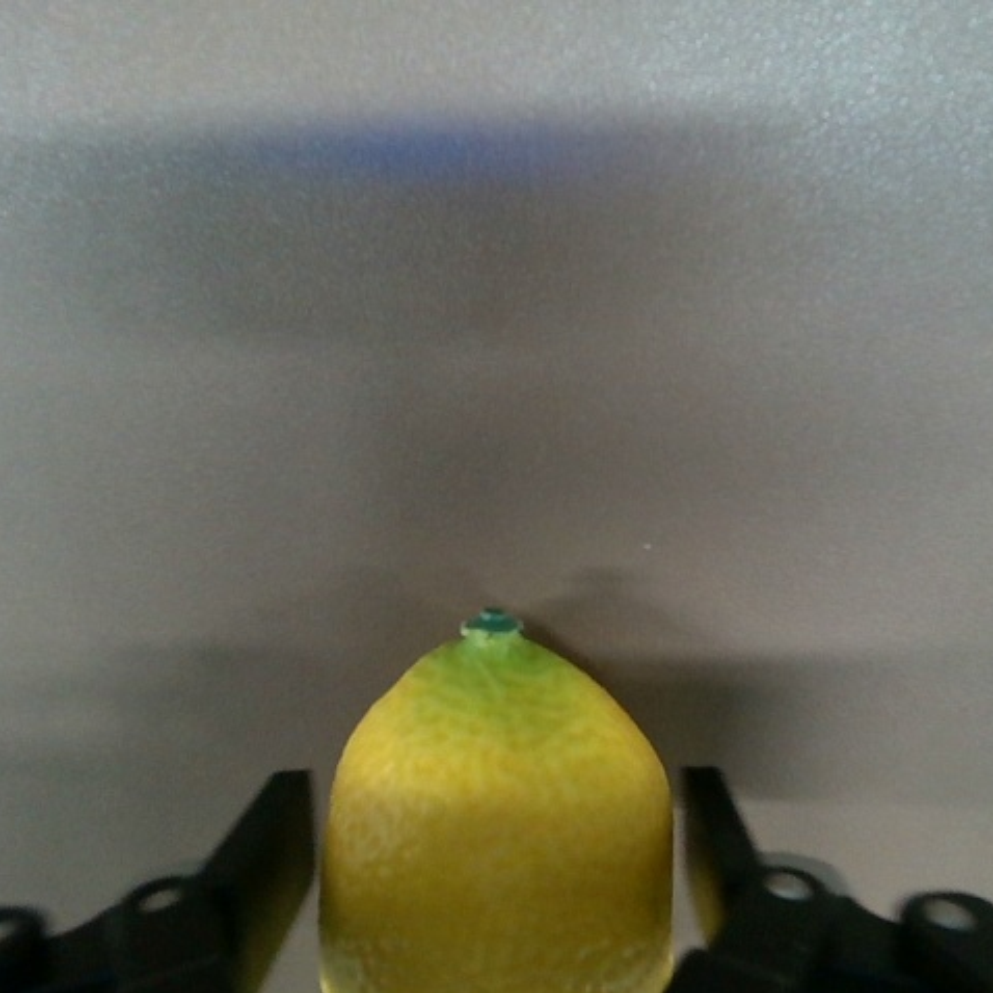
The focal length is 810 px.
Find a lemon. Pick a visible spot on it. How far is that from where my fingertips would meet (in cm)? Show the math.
Where the fingertips would meet: at (498, 794), depth: about 16.4 cm
Lemon: at (497, 852), depth: about 11.3 cm
Forward = object depth - fingertip depth = 11.3 - 16.4 = -5.1 cm
Right of the fingertips: about 0.3 cm
Down from the fingertips: about -1.0 cm
Straight-line distance = sqrt(forward^2 + right^2 + down^2) = sqrt((-5.1)^2 + 0.3^2 + (-1.0)^2) = 5.2 cm
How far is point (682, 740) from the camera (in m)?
0.159
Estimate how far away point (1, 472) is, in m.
0.150
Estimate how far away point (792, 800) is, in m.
0.162
